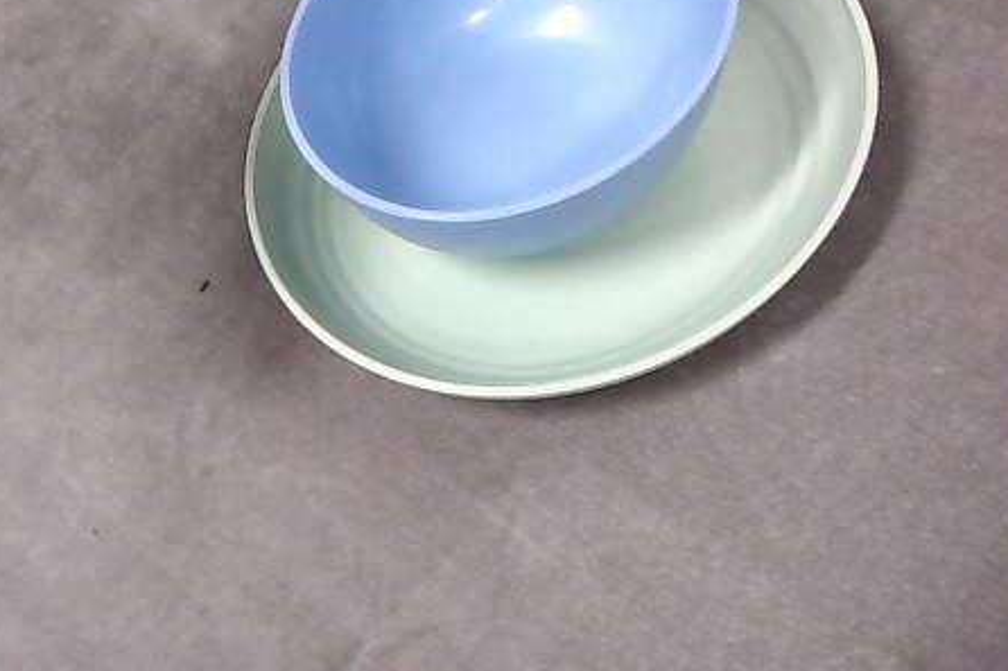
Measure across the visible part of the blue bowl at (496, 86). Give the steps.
True size ~ 12.7 cm
Edge pixels: (283, 92), (708, 92)
Size in the image = 708 - 283 = 425 px
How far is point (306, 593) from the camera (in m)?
0.319
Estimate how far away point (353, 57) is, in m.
0.344
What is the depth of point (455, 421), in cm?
32.6
